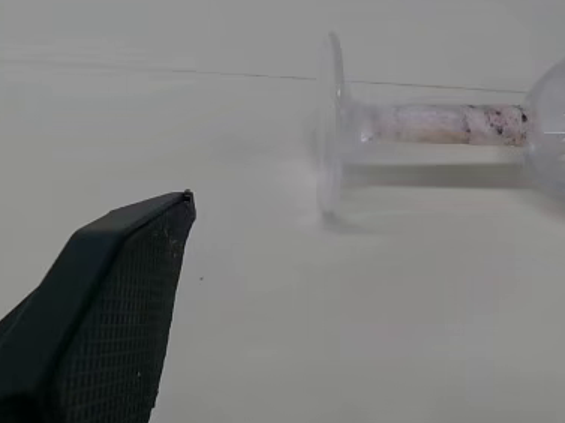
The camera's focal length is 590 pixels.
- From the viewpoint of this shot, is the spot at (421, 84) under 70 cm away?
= yes
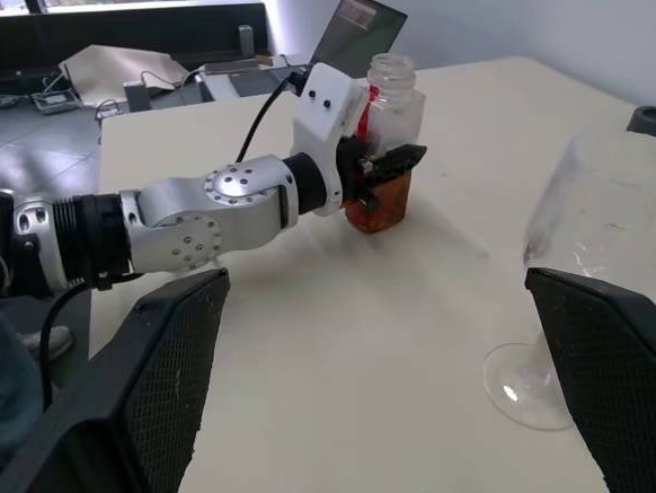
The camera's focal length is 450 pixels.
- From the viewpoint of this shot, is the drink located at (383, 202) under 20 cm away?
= no
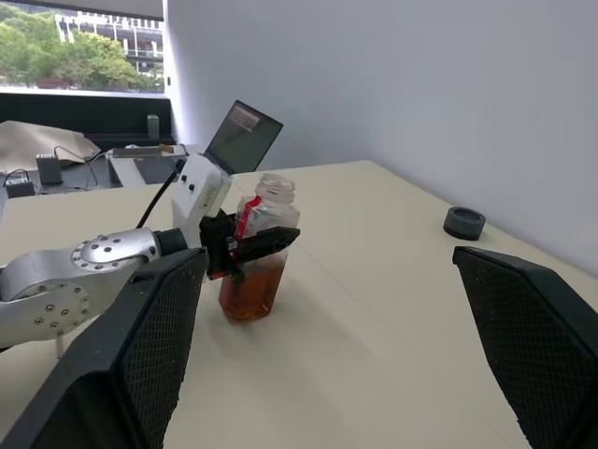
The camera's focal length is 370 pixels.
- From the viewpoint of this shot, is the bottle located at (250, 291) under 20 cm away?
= no
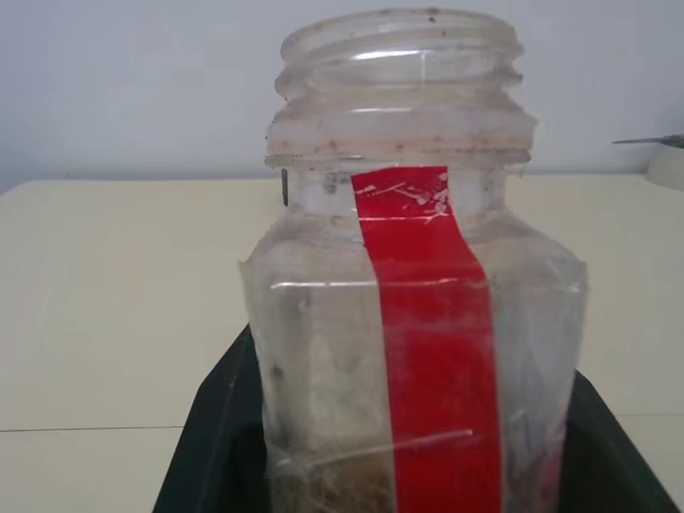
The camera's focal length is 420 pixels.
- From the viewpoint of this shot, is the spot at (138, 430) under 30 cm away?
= yes
